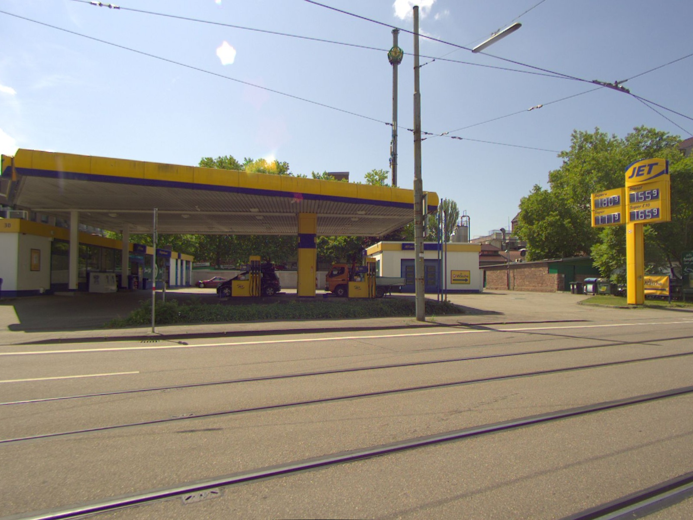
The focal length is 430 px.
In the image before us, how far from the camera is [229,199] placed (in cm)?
2064

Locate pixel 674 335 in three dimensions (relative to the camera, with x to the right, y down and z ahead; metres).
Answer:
(8.75, 1.94, 11.85)

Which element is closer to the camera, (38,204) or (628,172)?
(38,204)

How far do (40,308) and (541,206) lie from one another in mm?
47340

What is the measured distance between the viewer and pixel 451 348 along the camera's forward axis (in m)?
9.04

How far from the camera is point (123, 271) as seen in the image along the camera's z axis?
29.0m

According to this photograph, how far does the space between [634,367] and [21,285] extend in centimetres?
2361

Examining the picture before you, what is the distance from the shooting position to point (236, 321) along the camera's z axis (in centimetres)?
1332

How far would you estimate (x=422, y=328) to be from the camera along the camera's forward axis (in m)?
13.1

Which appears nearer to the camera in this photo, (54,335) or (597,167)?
(54,335)

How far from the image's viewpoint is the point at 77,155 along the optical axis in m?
14.9

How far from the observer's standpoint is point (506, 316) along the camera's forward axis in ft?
56.0

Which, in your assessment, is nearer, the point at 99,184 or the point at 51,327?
the point at 51,327

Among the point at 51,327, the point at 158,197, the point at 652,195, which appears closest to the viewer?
the point at 51,327

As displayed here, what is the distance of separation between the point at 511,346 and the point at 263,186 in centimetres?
1200

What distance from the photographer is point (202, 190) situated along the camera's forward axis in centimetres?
1838

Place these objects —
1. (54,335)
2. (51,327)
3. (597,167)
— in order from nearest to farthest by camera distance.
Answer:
(54,335)
(51,327)
(597,167)

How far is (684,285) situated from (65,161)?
35367 mm

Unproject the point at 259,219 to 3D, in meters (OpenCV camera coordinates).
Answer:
(-5.85, -2.63, 28.19)

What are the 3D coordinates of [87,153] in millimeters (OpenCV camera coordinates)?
(-9451, -3732, 15140)

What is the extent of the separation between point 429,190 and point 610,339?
1203 centimetres

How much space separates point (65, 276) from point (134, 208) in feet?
16.5

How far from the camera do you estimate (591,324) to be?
14559 mm
